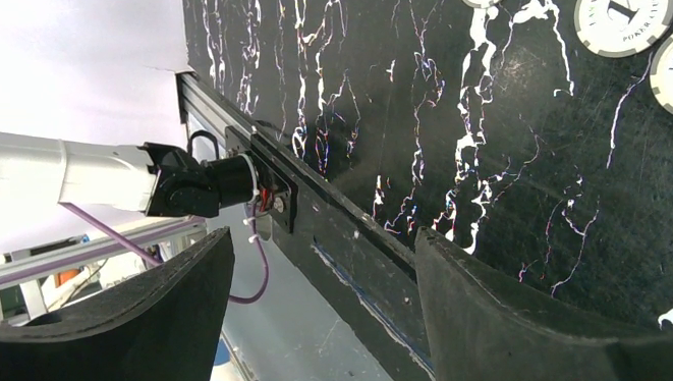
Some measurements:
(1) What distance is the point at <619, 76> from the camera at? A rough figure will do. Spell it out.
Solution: Twenty centimetres.
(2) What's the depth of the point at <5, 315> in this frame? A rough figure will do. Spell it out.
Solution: Eighty-three centimetres.
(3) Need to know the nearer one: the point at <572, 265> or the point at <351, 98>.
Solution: The point at <572, 265>.
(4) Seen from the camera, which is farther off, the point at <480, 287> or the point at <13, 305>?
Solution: The point at <13, 305>.
